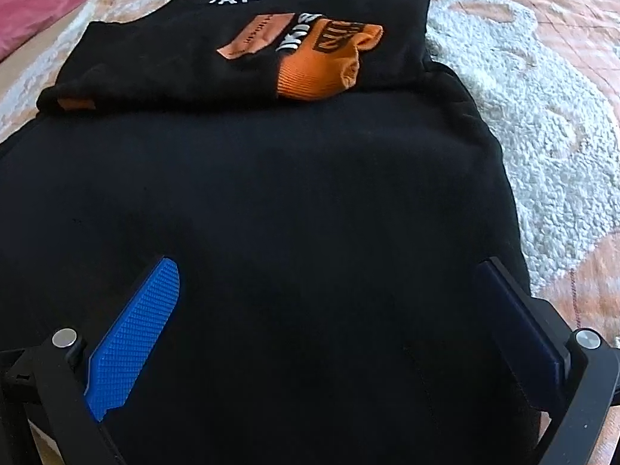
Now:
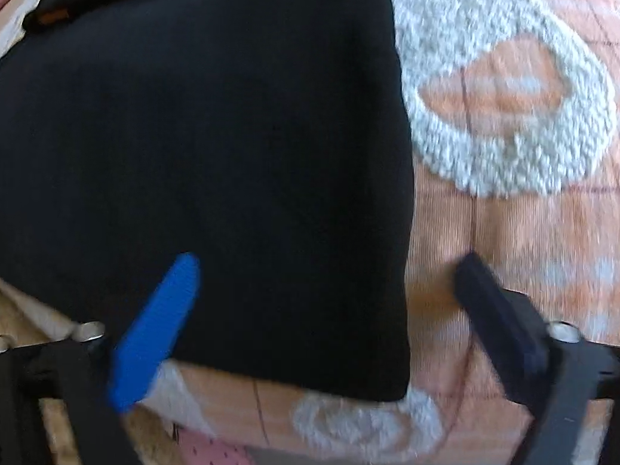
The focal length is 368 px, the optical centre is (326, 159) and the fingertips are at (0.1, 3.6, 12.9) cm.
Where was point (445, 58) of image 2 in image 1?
[559, 261]
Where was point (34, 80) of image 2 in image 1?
[60, 196]
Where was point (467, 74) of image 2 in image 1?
[576, 277]
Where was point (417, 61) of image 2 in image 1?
[534, 265]
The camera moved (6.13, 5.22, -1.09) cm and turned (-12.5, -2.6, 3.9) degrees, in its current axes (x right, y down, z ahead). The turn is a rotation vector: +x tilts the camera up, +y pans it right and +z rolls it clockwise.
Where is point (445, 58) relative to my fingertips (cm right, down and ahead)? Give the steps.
Same point in image 1: (559, 261)
Lens distortion: too large to triangulate
Estimated depth: about 14.8 cm
Right of the camera: about 5.1 cm
Down from the camera: about -4.3 cm
Offset = (right, down, depth) - fingertips = (5.1, -4.3, 14.8) - (0.1, 3.6, 12.9) = (5.0, -7.9, 1.9) cm
Would closing now pinch that exact spot? no
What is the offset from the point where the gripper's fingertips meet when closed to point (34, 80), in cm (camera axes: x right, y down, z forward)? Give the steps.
Same point in image 1: (60, 196)
Lens distortion: too large to triangulate
Estimated depth: about 21.4 cm
Right of the camera: about -22.7 cm
Down from the camera: about -6.1 cm
Offset = (right, down, depth) - fingertips = (-22.7, -6.1, 21.4) - (0.1, 3.6, 12.9) = (-22.8, -9.7, 8.5) cm
Would closing now pinch that exact spot? no
